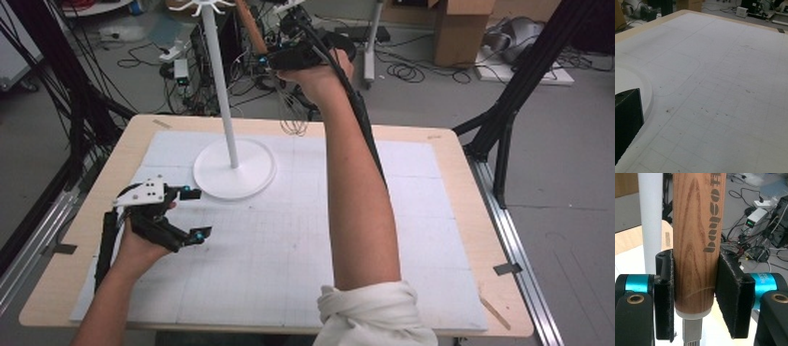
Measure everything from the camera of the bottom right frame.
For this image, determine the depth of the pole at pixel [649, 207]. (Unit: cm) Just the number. 16.6
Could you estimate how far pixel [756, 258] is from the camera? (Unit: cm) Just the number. 148.2
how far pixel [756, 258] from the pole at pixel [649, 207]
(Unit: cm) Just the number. 138.2
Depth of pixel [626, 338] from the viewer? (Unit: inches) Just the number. 2.0
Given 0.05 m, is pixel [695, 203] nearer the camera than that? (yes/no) No
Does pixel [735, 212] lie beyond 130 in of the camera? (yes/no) No
